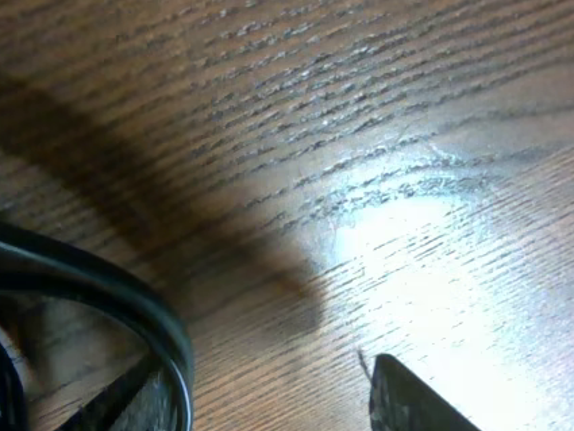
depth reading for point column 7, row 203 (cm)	7.2
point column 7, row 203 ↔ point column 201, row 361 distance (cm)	5.2
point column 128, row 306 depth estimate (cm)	8.7
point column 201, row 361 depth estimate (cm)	9.9
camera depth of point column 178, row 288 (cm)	9.0
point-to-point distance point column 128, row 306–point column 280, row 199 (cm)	3.7
